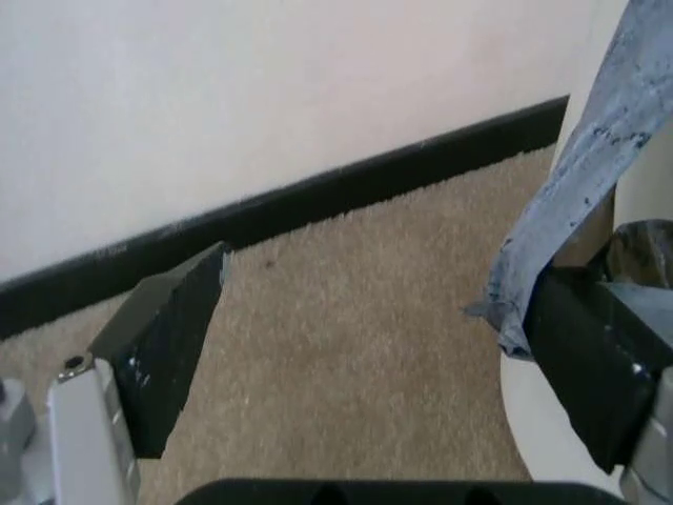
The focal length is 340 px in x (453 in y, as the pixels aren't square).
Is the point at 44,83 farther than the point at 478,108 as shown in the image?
No

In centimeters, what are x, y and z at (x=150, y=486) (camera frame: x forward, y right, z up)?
(28.2, -15.3, -14.6)

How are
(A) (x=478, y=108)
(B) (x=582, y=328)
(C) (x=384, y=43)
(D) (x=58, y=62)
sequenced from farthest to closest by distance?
(A) (x=478, y=108) > (C) (x=384, y=43) > (D) (x=58, y=62) > (B) (x=582, y=328)

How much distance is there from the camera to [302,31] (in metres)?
0.314

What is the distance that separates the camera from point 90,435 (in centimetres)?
6.0

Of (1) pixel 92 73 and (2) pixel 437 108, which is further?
(2) pixel 437 108

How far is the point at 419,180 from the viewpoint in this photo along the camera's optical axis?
1.458 ft

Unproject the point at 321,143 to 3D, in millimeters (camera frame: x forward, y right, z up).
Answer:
(383, -14, 94)

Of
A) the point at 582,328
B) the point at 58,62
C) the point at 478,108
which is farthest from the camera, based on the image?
the point at 478,108

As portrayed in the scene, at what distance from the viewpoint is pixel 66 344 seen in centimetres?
36.6

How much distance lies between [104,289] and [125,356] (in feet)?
1.264

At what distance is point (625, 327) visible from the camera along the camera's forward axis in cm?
8.2

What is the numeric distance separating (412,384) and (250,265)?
0.211 metres

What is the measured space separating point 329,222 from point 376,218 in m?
0.060

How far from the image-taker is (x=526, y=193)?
434 mm

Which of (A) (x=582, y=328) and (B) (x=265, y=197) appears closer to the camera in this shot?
(A) (x=582, y=328)

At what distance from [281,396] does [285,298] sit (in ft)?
0.285

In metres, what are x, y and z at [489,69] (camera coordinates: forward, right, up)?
(0.395, 0.183, 0.162)

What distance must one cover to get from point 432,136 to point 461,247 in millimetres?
111

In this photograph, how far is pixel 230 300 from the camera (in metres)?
0.382

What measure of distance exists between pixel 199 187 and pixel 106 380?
12.79 inches

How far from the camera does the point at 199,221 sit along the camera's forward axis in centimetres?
38.7

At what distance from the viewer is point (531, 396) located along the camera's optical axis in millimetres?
268
